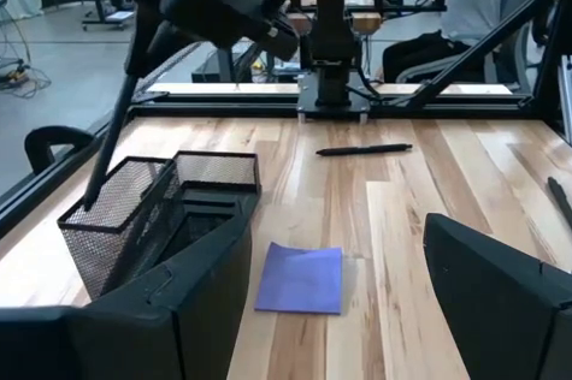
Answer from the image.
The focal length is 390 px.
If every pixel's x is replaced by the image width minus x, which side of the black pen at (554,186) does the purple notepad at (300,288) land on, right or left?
right
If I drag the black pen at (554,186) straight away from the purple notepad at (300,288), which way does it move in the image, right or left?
right
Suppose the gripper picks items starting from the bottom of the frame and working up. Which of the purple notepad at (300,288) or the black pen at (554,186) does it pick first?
the purple notepad
